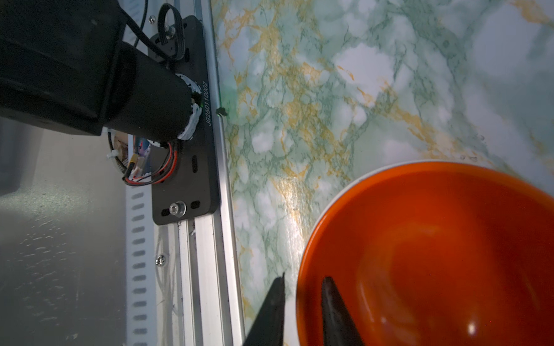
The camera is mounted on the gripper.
In three-dimensional space, how far apart are pixel [424, 270] and pixel [57, 3] (centimeters)?
approximately 22.5cm
depth from camera for pixel [83, 282]
I need it in centimeters.
approximately 24.8cm
Estimate depth: pixel [424, 270]. I need it in centimeters.
approximately 10.7cm
